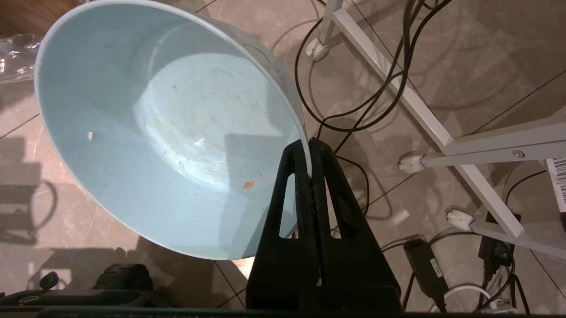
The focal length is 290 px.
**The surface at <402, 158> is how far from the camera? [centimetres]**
64.3cm

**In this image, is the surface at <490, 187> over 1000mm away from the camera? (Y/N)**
N

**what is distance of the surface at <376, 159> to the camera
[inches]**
25.4in

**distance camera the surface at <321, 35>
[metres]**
0.588m

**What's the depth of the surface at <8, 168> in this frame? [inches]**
25.8in

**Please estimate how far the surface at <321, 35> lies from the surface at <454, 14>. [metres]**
0.345m

